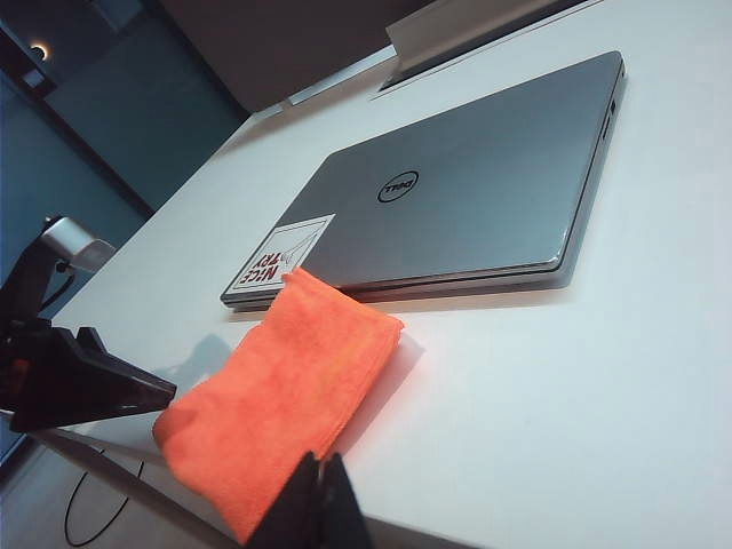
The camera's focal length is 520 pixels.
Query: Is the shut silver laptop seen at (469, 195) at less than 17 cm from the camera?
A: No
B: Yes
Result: A
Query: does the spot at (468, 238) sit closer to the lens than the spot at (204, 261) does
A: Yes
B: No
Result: A
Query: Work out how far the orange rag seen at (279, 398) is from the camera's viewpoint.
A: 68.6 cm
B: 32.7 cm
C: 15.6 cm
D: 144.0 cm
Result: B
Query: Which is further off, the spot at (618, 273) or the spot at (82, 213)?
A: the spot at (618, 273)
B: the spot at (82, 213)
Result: B
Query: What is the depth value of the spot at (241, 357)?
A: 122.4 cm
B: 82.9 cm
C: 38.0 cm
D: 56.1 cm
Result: C
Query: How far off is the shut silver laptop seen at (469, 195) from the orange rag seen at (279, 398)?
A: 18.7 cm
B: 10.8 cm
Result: A
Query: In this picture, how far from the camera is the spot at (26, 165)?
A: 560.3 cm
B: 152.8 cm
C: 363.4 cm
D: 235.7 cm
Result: D
